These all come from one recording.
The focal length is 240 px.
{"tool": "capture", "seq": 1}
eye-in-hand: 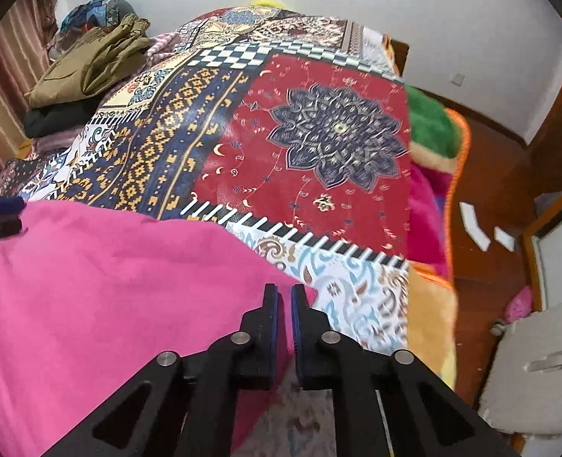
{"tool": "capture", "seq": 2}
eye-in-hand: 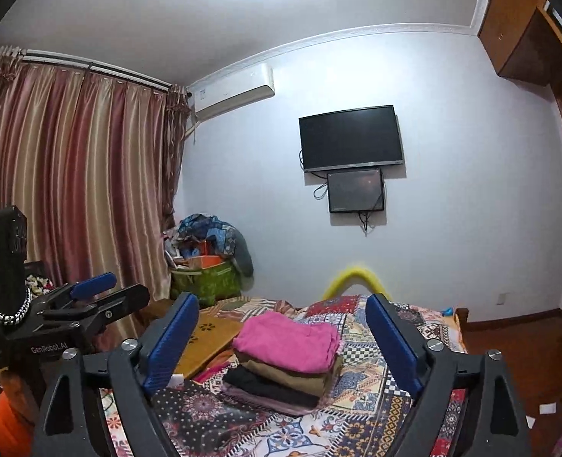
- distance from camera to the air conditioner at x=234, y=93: 1843 mm
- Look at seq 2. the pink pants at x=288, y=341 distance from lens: 544 mm
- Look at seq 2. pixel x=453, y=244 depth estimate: 1356 mm
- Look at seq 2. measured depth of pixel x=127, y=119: 1598 mm
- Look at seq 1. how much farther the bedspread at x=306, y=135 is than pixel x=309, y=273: 49 mm
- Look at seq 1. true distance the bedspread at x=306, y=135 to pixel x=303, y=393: 178 mm
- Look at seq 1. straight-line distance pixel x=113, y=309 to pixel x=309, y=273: 108 mm
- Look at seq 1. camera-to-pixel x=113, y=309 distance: 89 mm
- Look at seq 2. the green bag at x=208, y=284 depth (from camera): 1697 mm
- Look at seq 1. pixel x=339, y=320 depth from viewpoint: 115 mm
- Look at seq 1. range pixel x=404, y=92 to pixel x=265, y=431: 316 mm
